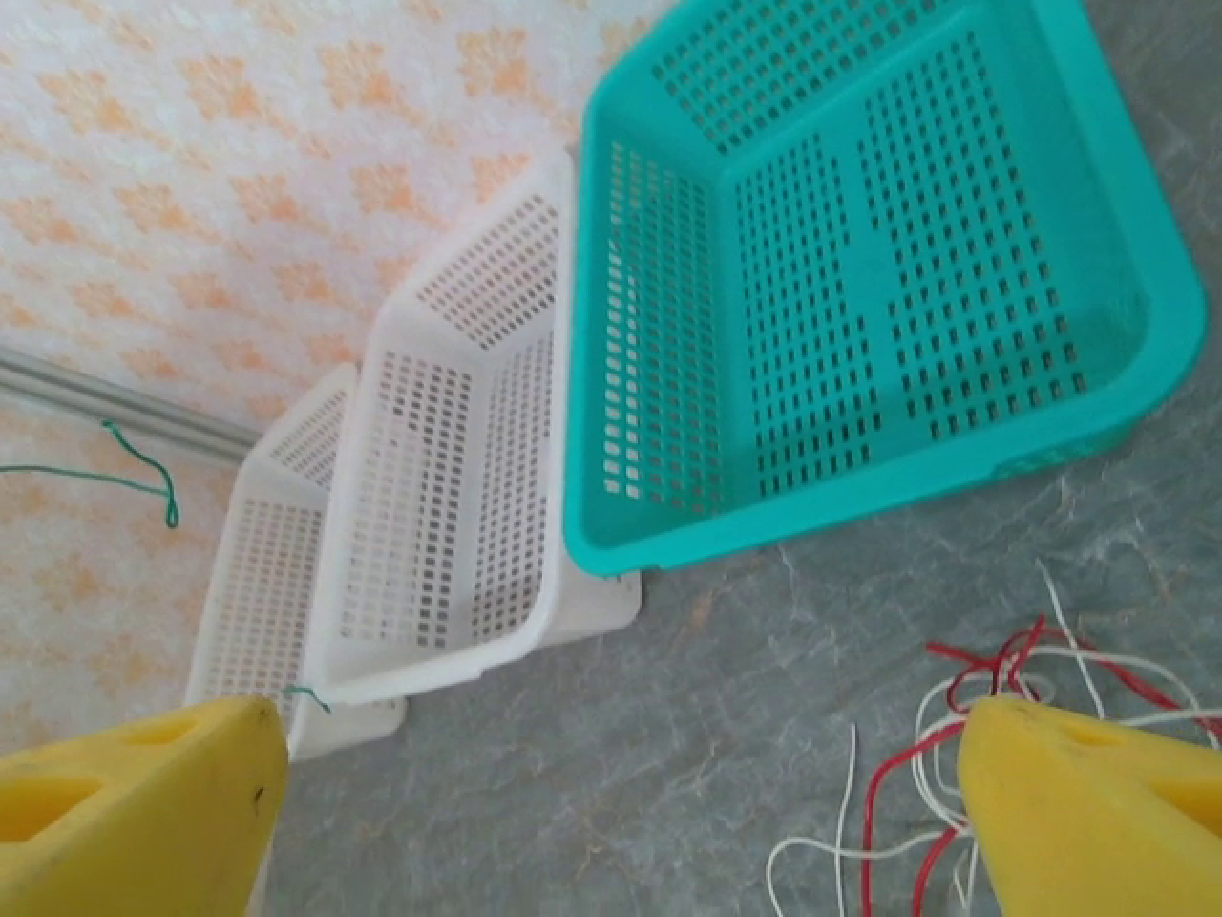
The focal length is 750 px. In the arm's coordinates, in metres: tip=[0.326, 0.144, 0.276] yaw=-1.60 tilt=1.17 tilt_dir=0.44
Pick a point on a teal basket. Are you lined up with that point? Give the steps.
Teal basket: at (884, 268)
Spot straight below the gripper: (1177, 819)
Offset right in the picture ~ -0.048 m
Offset up in the picture ~ 0.271 m
Picture right, in the arm's axes = (cos(yaw), sin(yaw)) = (cos(-1.60), sin(-1.60)) = (-0.029, -1.000)
Picture up, in the arm's axes = (-sin(yaw), cos(yaw)) = (1.000, -0.029)
Move = offset right * picture right + offset up * picture up = -0.048 * (-0.029, -1.000) + 0.271 * (1.000, -0.029) = (0.272, 0.040) m
Target = tip + move = (0.326, 0.144) + (0.272, 0.040) = (0.598, 0.184) m
Length of the move = sqrt(0.272**2 + 0.040**2) = 0.275 m
Lined up (within 0.02 m)? 0.275 >= 0.02, so no
